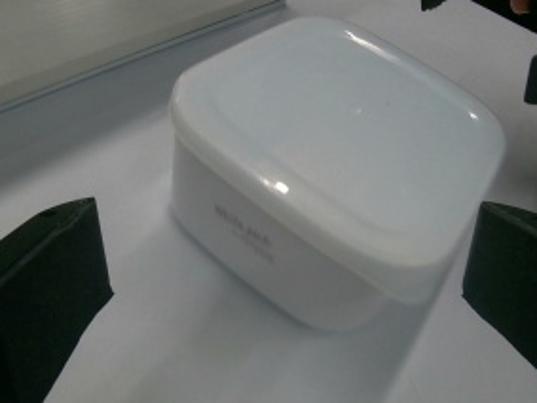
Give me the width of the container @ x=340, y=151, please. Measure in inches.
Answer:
Around 4.2 in across.
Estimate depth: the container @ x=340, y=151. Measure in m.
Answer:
Approximately 0.142 m.
